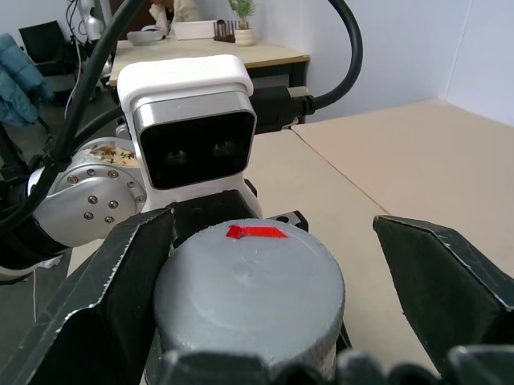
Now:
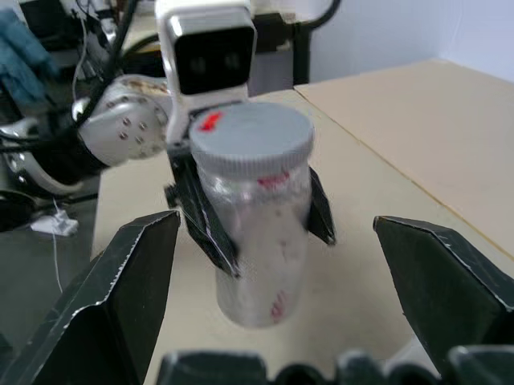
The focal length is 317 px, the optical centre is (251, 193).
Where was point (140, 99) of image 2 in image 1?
[110, 171]
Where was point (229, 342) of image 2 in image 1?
out of view
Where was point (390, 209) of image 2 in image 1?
hidden
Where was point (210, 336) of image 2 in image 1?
out of view
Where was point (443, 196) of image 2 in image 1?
hidden
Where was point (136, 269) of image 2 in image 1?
on the gripper
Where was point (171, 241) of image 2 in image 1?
on the gripper
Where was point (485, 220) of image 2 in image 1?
hidden
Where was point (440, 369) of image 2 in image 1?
on the gripper
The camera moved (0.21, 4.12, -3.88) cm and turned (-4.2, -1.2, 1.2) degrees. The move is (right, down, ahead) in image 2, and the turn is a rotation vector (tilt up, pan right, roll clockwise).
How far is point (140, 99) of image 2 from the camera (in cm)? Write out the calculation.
Match in image 1: (110, 171)
Lens distortion: small
Without the rotation = (110, 171) rotated by (4.2, 1.2, -1.2) degrees = (116, 151)
Disparity in y = 151 - 99 = 52 px
Pixels from centre = 151 - 193 = -42 px
Depth = (focal length * move down - pixels from centre * move ahead) / disparity = (317 * 4.12 - (-42) * (-3.88)) / 52 = (1306.04 - 162.96) / 52 = 1143.08 / 52 = 22.0 cm
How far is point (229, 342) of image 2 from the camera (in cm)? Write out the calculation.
Match in image 1: out of view, so can't triangulate
Estimated depth: about 24.5 cm
